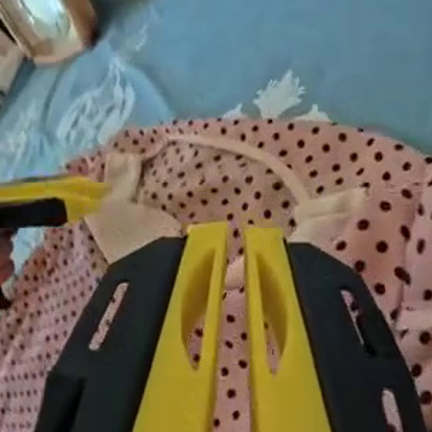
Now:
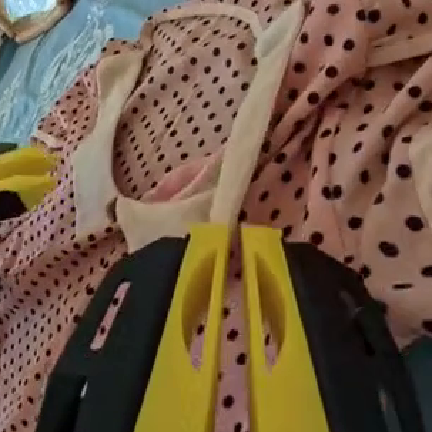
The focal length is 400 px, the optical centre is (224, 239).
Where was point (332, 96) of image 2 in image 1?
hidden
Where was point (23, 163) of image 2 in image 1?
moved
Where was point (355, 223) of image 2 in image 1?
out of view
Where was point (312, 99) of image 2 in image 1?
hidden
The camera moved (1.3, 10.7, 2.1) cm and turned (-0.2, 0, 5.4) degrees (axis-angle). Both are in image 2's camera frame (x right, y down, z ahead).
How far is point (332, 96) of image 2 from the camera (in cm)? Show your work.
Same point in image 1: hidden, so can't triangulate
Depth by eye ≈ 19.9 cm
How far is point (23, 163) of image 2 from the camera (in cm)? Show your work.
Same point in image 1: it moved, so can't triangulate
Depth by eye ≈ 26.4 cm
